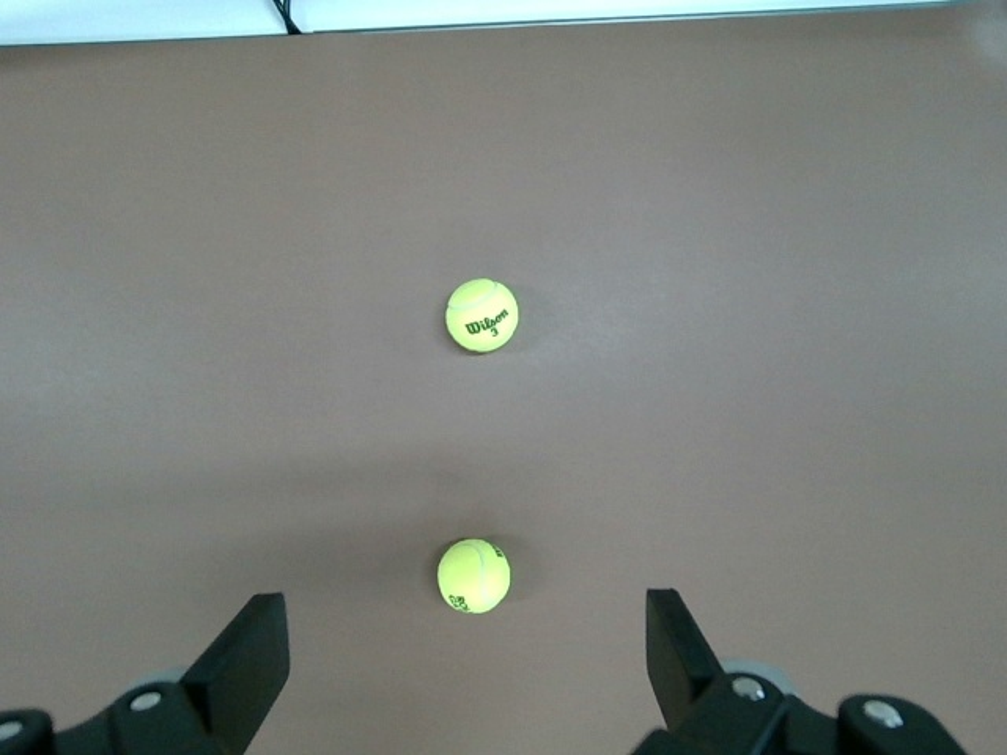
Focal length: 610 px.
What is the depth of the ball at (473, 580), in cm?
54.2
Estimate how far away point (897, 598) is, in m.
0.619
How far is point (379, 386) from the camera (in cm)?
60.3
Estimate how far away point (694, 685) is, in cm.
11.3
